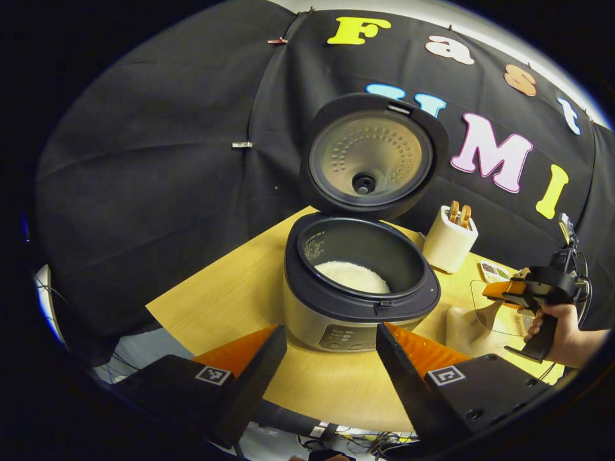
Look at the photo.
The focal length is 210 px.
The range from the camera to the surface at (159, 235) is 651 millimeters.
The surface at (307, 153) has a depth from the camera of 298 millimeters.
Weighing the surface at (307, 117) against the surface at (273, 309) for camera distance, the nearer is the surface at (273, 309).
The 3D distance between the surface at (307, 153) and the surface at (273, 309) comes to 306 millimeters.
